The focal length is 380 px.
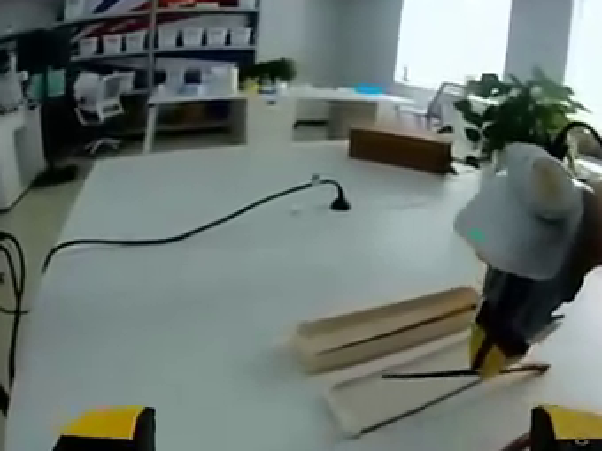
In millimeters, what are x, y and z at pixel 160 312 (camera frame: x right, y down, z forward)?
(-174, 102, 426)

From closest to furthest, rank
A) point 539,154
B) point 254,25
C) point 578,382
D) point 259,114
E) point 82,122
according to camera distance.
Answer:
point 539,154
point 578,382
point 259,114
point 82,122
point 254,25

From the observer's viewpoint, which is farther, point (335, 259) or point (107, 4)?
point (107, 4)

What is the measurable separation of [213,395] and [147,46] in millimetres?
5955

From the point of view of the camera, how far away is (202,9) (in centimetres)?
494.6

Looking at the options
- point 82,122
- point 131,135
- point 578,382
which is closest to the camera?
point 578,382

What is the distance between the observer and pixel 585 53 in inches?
78.24

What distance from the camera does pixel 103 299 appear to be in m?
0.44

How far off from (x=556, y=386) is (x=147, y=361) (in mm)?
433

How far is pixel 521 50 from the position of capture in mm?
2464

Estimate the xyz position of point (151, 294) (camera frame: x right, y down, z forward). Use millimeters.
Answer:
(-198, 87, 457)

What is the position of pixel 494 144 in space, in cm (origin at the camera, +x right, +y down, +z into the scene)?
(56.3, -24.8, 98.2)

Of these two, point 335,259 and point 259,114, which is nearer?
point 335,259

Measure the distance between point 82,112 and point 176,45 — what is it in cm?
172.9

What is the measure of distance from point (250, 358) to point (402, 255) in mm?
308

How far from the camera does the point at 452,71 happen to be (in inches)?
139.90

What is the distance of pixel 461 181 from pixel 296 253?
2.026 feet

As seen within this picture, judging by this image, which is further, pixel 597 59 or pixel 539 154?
pixel 597 59

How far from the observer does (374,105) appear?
12.024 feet

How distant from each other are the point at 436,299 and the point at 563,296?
21.7 centimetres

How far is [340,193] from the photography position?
732 mm

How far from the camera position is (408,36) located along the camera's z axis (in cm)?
420.6

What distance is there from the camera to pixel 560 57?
2.12 meters
